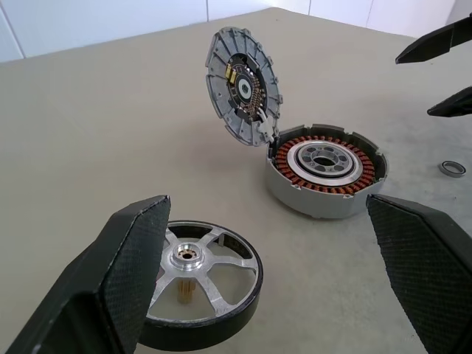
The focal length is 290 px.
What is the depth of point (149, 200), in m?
0.091
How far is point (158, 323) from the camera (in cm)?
12.0
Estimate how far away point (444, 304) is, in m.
0.065
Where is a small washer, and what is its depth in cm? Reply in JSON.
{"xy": [451, 169], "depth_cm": 26.0}
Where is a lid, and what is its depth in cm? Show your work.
Location: (241, 80)
Edges: (228, 27), (258, 145)
Size in pixels = sqrt((258 - 228)^2 + (145 - 27)^2) = 122 px
Physical size ≈ 8.9 cm
Depth = focal length * physical size / size in pixels = 290 * 8.9 / 122 = 21.2 cm
